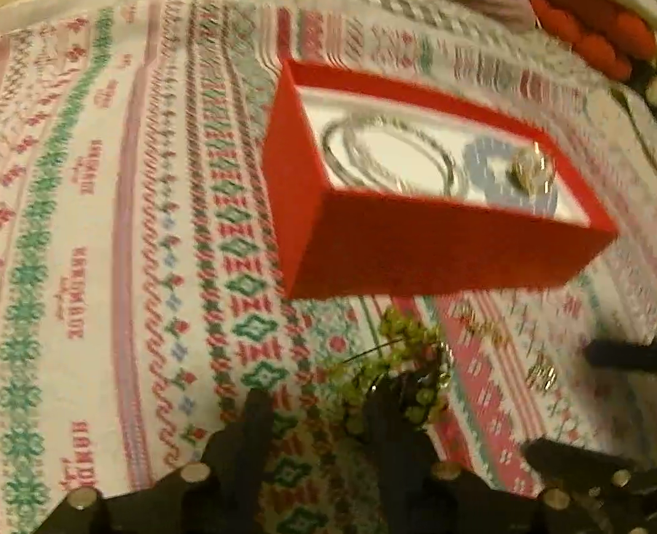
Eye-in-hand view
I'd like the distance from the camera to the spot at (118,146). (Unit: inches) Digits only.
6.5
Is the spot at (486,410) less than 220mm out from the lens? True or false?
True.
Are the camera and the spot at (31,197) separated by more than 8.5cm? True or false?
True.
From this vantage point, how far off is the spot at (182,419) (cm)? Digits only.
10.9
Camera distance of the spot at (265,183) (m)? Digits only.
0.181
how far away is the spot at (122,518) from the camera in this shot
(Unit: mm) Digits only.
58
